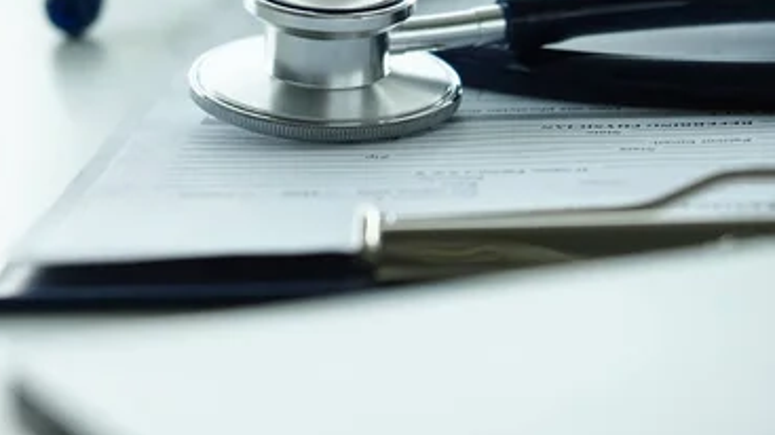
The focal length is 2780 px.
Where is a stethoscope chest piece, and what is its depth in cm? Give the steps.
Position in the image: (326, 58)
Edge pixels: (201, 55), (457, 74)
Size in the image = sqrt((457 - 201)^2 + (74 - 55)^2) = 257 px
Physical size: about 4.5 cm
Distance = focal length * physical size / size in the image = 2780 * 4.5 / 257 = 48.7 cm
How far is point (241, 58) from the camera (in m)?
0.514
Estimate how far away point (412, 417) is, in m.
0.345
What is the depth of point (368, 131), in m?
0.476
